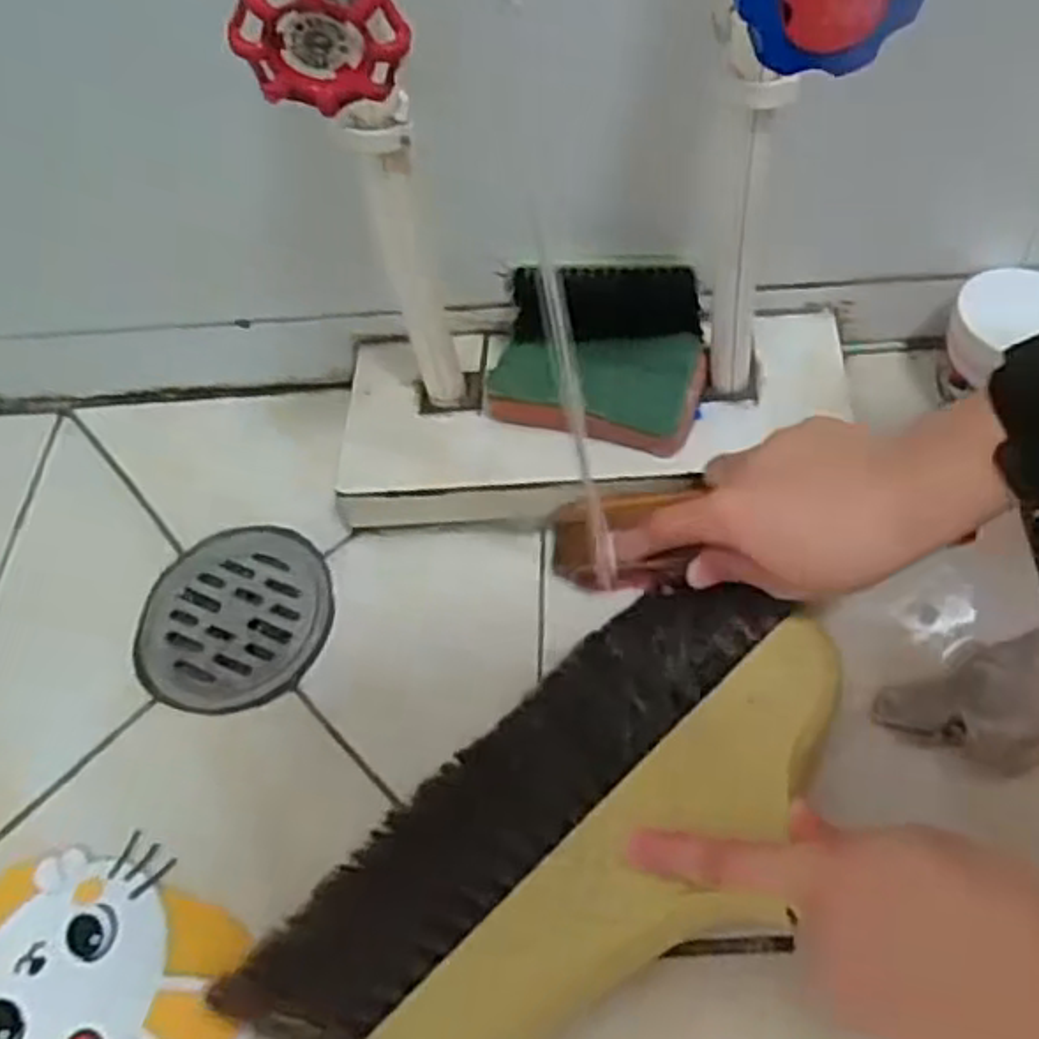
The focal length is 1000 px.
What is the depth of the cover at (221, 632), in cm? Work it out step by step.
Opposite edges: (138, 620), (334, 620)
True span ≈ 10.3 cm
Apparent span = 334 − 138 = 196 px
Distance = focal length × true span ÷ apparent span = 1000 × 10.3 ÷ 196 = 52.6 cm
